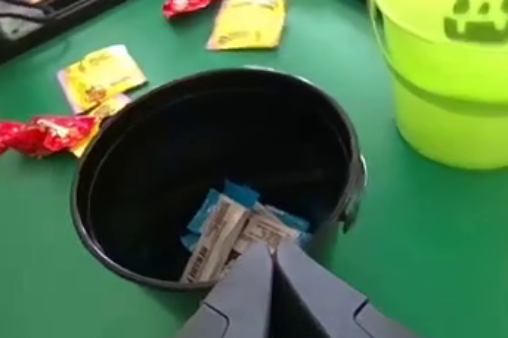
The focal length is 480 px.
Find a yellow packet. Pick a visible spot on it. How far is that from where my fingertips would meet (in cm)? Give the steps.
Where the fingertips would meet: at (276, 262), depth: about 10.9 cm
Yellow packet: at (104, 76), depth: about 50.0 cm
Ahead = object depth - fingertip depth = 50.0 - 10.9 = 39.1 cm
Right of the fingertips: about -14.2 cm
Down from the fingertips: about -12.8 cm
Straight-line distance = sqrt(ahead^2 + right^2 + down^2) = sqrt(39.1^2 + (-14.2)^2 + (-12.8)^2) = 43.5 cm
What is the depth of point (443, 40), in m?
0.262
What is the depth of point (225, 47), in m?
0.495
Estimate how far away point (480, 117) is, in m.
0.294
